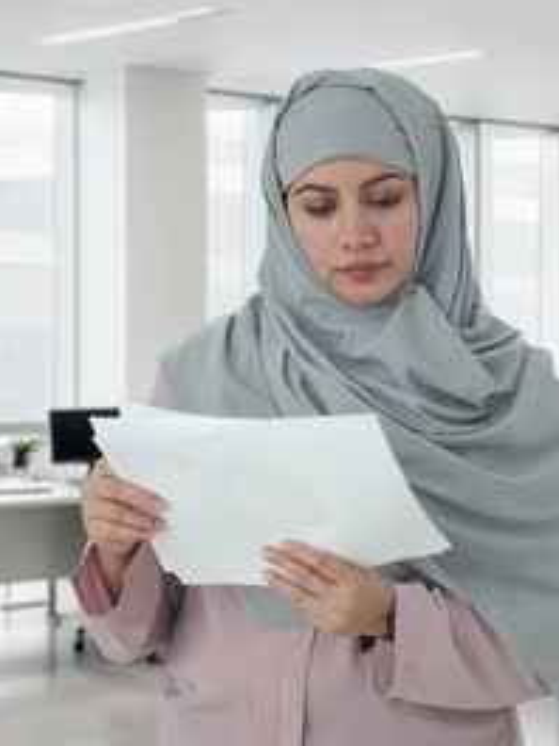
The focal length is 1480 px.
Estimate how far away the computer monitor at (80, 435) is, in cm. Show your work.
Edge pixels: (47, 415), (118, 415)
Physical span ≈ 33.9 cm
Span in pixels = 118 - 47 = 71 px
Distance = focal length · physical span / span in pixels = 1480 · 33.9 / 71 = 706.6 cm
